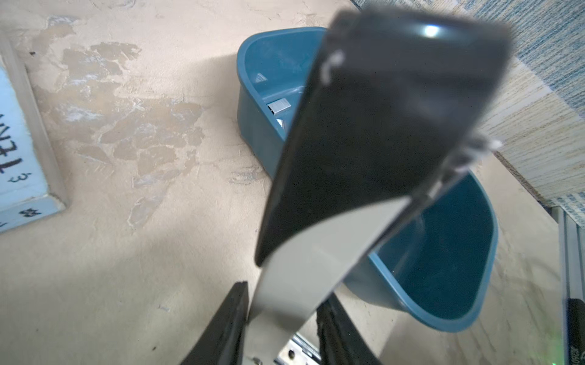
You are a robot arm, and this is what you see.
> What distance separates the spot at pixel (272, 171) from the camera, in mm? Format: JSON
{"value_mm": 178}
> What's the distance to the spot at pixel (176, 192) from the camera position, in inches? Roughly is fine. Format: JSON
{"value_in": 6}
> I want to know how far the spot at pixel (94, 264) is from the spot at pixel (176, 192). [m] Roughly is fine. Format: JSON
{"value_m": 0.06}
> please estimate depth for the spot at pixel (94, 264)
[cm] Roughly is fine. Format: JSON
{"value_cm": 12}
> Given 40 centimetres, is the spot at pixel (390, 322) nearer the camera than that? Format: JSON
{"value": true}
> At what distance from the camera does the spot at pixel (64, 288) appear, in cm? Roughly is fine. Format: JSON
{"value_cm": 12}
